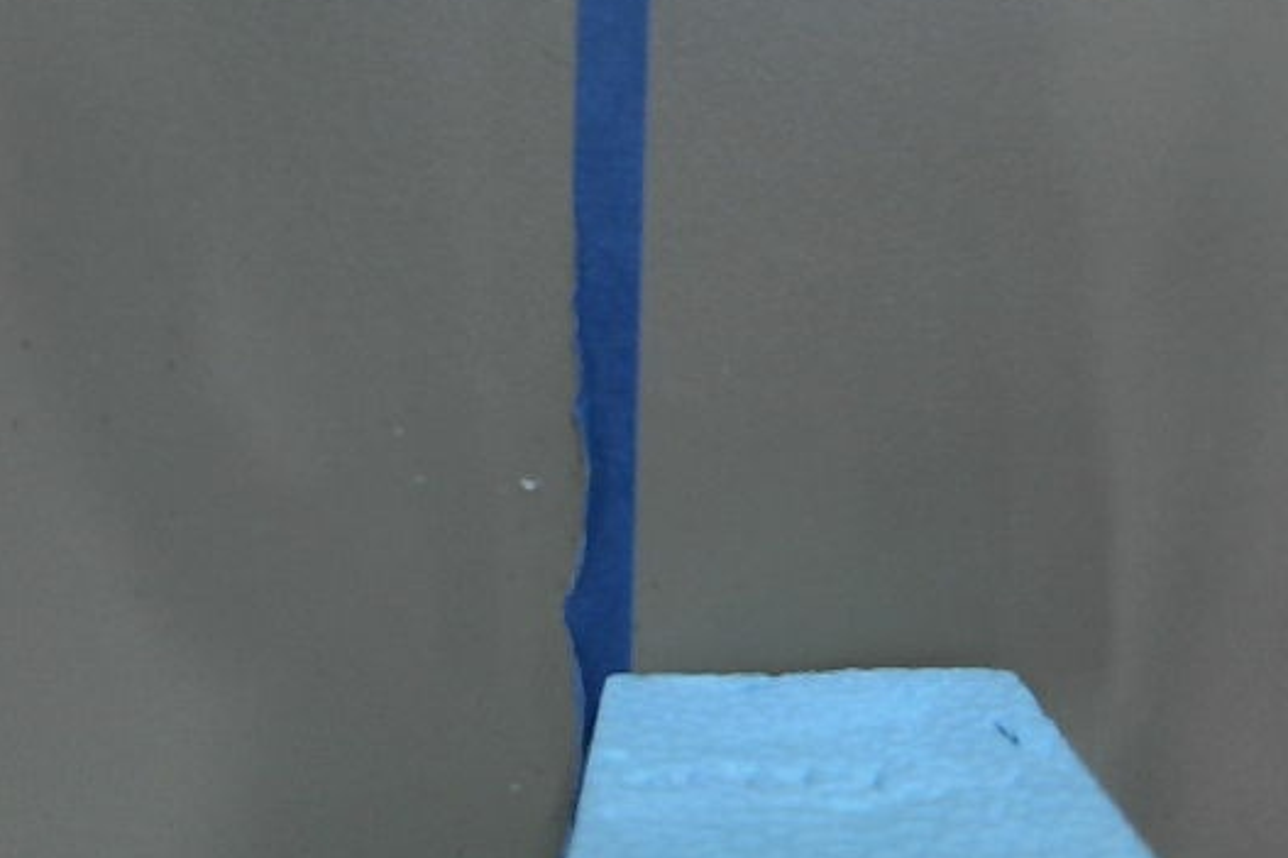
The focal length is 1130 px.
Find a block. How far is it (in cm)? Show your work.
Pixel: (841, 785)
Endpoints: (585, 785), (1098, 785)
Size in pixels = 1098 - 585 = 513 px
Actual size ≈ 5.9 cm
Distance = focal length · actual size / size in pixels = 1130 · 5.9 / 513 = 13.0 cm
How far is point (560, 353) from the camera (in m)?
0.16
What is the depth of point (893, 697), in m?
0.15
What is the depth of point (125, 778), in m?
0.16
